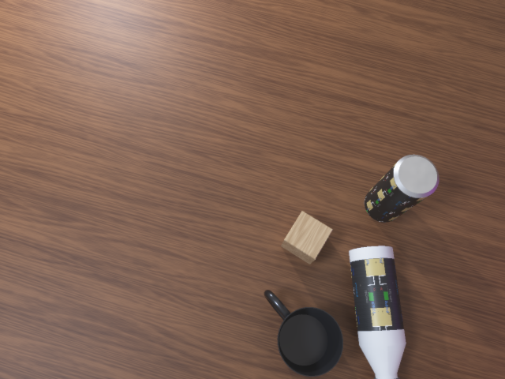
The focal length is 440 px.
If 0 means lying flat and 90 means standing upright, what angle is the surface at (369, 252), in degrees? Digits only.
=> 20
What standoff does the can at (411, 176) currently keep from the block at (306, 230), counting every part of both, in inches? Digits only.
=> 2.7
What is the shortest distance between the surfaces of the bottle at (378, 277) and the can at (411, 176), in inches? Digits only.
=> 1.6
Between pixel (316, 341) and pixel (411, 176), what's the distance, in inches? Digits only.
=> 9.6
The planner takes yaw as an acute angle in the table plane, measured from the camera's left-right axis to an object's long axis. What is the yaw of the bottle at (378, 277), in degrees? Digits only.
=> 87
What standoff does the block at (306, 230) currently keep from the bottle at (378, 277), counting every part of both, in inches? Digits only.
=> 1.3
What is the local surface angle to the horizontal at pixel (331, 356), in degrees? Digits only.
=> 84
